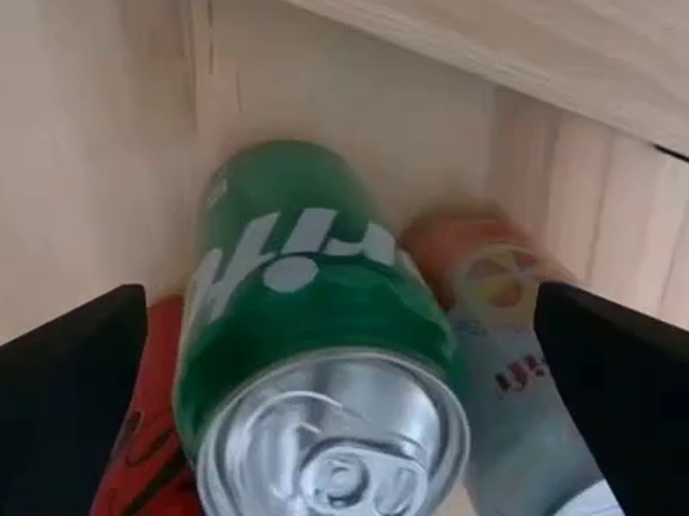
What depth would a depth sensor at the camera report for the green Sprite can at pixel column 308, row 317? Report lengths in m. Digits only. 0.104
